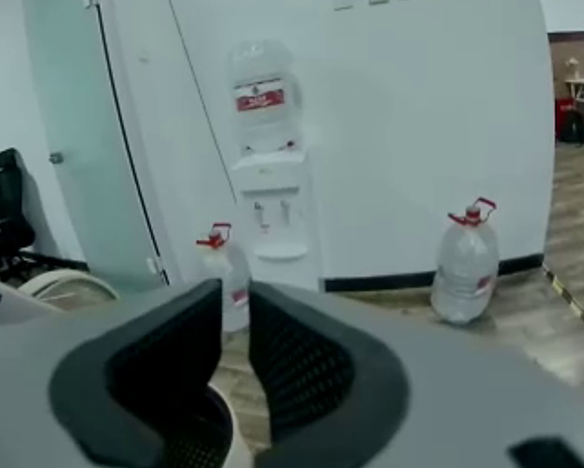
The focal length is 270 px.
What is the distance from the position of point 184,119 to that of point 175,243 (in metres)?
0.639

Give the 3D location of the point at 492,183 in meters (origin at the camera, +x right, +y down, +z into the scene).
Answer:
(0.909, -0.175, 1.129)

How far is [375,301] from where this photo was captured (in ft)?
4.694

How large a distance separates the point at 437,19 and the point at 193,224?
5.007ft

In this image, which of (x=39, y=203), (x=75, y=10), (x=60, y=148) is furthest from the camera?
(x=39, y=203)

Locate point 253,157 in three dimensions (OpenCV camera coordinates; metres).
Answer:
(-0.146, -0.293, 1.034)

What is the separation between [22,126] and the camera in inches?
51.79

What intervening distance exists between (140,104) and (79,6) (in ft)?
1.964

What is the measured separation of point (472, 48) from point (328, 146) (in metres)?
0.743

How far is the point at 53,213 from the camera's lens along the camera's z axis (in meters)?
1.641

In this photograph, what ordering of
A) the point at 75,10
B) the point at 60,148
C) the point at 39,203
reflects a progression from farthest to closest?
the point at 39,203 > the point at 60,148 > the point at 75,10

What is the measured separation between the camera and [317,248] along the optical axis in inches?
45.78

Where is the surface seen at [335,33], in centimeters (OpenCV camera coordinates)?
(20.7, -79.3, 92.5)

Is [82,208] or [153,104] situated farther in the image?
[82,208]

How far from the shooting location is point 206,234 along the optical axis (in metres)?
1.491

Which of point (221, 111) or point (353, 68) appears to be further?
point (221, 111)

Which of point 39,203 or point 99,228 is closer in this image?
point 99,228

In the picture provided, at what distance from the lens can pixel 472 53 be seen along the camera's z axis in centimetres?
87.5

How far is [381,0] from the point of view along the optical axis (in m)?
0.828

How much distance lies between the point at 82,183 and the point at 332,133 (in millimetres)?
1378

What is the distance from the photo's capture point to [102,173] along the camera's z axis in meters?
1.174

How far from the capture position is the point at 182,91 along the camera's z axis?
1133 mm

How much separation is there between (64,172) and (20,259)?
134.6cm
